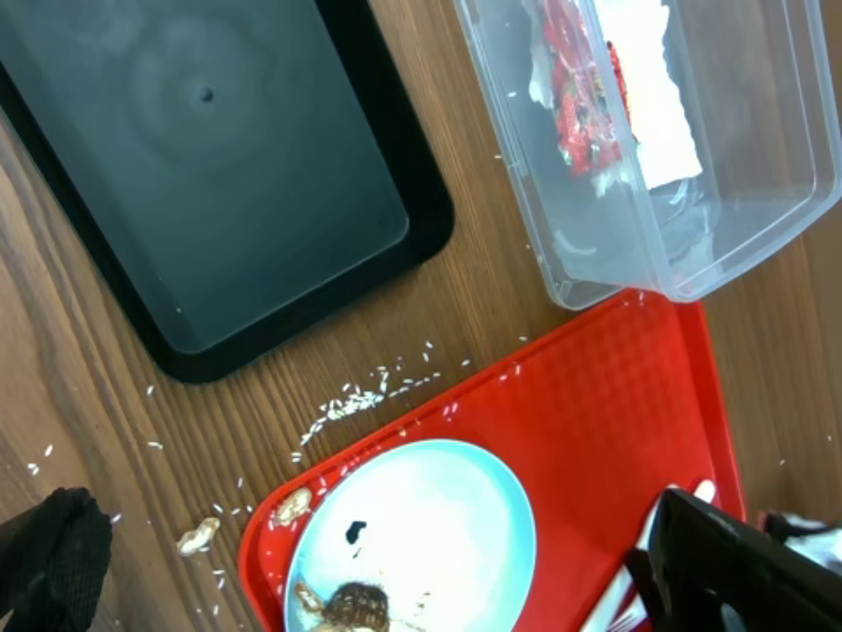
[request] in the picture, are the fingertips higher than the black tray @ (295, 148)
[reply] No.
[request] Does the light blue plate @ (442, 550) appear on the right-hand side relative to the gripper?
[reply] Yes.
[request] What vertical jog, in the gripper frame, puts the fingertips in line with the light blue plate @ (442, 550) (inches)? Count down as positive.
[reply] 10
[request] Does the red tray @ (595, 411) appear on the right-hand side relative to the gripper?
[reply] Yes.
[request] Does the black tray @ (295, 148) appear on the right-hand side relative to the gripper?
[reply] No.
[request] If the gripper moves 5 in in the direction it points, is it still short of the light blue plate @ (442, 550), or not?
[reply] Yes.
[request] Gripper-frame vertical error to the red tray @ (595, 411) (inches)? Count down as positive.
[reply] 8
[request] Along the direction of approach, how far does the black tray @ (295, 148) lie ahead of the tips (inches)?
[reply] 11
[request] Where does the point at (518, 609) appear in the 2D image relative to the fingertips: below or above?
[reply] Below.
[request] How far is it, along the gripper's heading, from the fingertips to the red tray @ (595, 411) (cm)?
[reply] 30
